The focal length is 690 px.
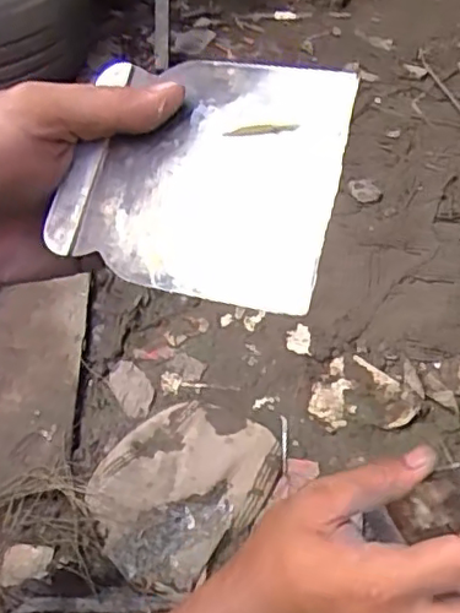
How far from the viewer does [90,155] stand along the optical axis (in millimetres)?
314

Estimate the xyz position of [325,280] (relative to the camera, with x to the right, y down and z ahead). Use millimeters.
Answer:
(143, -39, 1031)

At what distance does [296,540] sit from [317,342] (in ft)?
2.036

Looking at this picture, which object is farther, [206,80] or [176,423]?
[176,423]

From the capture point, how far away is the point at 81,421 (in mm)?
871

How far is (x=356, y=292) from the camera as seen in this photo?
1028 millimetres

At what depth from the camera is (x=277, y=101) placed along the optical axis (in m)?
0.312

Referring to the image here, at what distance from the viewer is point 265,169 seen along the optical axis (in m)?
0.301

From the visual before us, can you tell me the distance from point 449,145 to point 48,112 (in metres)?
1.159

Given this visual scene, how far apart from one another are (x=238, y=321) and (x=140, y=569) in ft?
1.228

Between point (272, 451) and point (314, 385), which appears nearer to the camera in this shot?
point (272, 451)

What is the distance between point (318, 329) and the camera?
96.0cm

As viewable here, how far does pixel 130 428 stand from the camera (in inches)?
33.61

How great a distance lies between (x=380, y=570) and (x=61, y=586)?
0.494 meters

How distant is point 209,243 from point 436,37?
5.103ft

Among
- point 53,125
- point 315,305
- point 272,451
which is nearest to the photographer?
point 53,125

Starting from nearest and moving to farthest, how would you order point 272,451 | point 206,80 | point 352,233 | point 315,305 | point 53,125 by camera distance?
1. point 53,125
2. point 206,80
3. point 272,451
4. point 315,305
5. point 352,233

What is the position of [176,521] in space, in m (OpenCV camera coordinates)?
(-0.060, 0.240, 0.765)

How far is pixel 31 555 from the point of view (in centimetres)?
73.2

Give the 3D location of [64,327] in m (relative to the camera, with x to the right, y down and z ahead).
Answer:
(-0.229, 0.030, 0.968)

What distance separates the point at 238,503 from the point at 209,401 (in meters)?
0.146

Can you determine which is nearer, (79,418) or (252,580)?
(252,580)

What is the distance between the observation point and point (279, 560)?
0.335 metres
